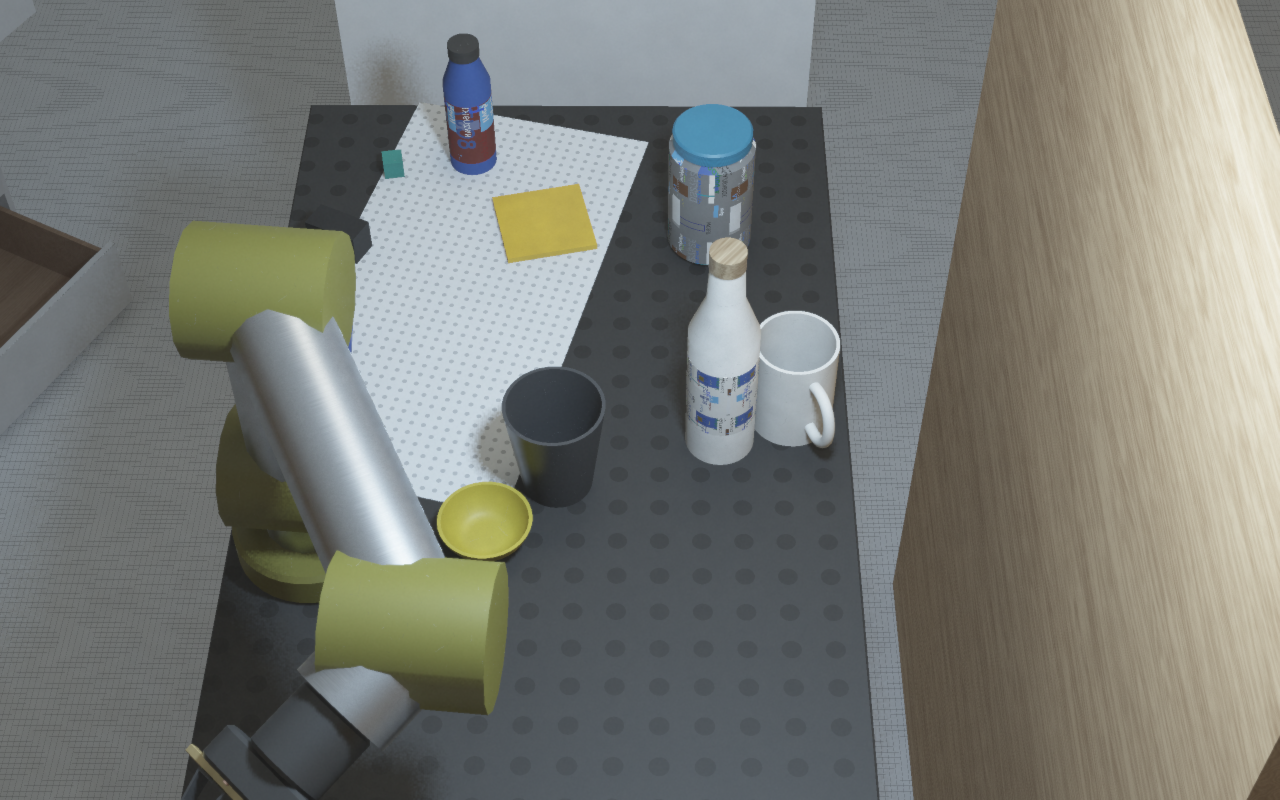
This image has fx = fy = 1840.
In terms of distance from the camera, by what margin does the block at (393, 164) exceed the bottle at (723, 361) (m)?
0.32 m

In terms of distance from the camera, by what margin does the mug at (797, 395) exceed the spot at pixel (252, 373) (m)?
0.28 m

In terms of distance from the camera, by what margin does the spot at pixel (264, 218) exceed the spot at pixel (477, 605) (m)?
1.87 m

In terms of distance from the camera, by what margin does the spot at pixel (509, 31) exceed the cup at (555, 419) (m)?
0.56 m

